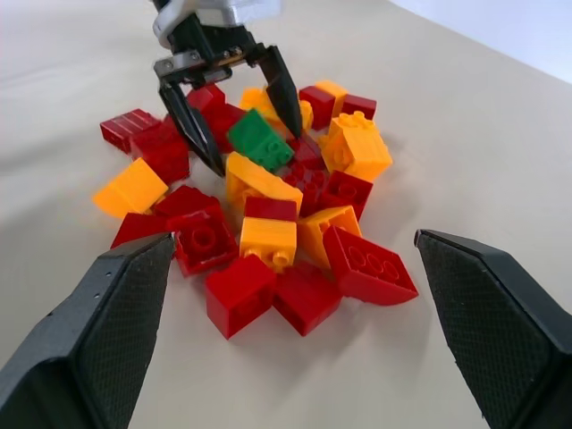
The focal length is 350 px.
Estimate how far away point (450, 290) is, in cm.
8.6
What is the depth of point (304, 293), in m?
0.19
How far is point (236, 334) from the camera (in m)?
0.18
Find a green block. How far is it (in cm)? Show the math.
Location: (253, 138)
Edges: (238, 122), (279, 166)
Apparent size = √((279 − 238)² + (166 − 122)²) = 60 px
Actual size ≈ 4.2 cm
Distance = focal length × actual size ÷ apparent size = 350 × 4.2 ÷ 60 = 24.5 cm
